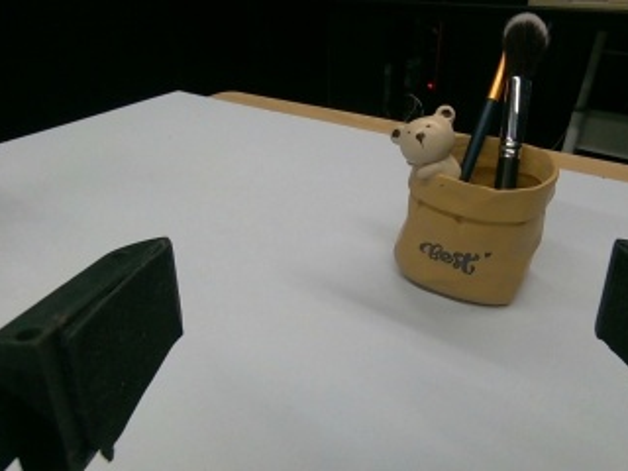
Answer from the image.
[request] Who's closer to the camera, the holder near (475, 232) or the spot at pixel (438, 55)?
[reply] The holder near (475, 232) is nearer.
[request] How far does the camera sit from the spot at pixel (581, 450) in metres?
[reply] Roughly 0.166 metres.
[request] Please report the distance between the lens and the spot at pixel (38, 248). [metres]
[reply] About 0.333 metres from the camera.
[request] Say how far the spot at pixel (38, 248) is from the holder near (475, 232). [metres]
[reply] About 0.311 metres apart.
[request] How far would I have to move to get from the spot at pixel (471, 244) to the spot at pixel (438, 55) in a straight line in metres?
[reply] approx 1.919 metres
